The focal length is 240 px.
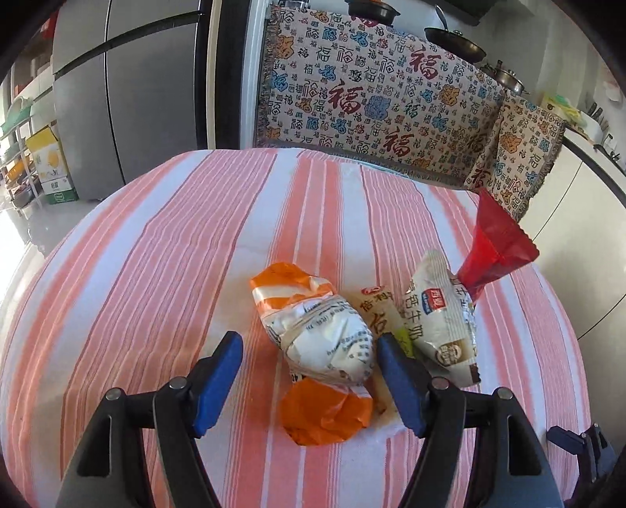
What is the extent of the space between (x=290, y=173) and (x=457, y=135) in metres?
0.898

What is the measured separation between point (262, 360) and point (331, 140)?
0.865 meters

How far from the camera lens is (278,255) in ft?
0.573

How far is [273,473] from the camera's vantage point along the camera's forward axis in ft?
0.277

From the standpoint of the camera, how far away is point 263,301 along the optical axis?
121 mm

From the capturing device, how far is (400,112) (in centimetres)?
68.6

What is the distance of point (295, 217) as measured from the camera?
0.205 meters

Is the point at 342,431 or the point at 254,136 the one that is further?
the point at 254,136

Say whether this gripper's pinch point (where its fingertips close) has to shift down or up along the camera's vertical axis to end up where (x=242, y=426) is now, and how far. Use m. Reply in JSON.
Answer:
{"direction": "down", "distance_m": 0.045}

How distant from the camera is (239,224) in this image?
0.618 feet

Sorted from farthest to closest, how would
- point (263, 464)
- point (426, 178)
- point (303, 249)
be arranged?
point (426, 178), point (303, 249), point (263, 464)

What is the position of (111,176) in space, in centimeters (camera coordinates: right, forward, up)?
(-90.9, 76.7, 42.7)

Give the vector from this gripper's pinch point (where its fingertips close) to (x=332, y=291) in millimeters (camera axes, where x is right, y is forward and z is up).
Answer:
(13, -3, 22)

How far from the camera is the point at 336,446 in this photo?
0.098 metres

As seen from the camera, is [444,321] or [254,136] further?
[254,136]

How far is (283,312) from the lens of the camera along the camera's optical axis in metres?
0.114

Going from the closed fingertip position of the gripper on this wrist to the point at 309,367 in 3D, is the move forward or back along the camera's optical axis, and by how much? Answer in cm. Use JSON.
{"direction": "back", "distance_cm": 3.1}

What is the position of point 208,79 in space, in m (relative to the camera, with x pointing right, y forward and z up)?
(-0.318, 0.538, 0.606)

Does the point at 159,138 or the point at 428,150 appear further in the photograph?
the point at 428,150

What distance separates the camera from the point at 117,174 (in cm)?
76.6

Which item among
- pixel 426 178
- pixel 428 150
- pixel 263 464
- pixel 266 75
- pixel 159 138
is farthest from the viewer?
pixel 426 178

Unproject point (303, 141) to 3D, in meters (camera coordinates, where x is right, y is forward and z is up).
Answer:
(-0.018, 0.802, 0.474)

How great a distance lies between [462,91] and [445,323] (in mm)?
974

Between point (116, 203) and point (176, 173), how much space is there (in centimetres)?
7.6

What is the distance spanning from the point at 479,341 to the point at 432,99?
88.2 cm

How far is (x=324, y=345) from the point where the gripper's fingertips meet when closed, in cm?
3.2

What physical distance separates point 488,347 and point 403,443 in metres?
0.113
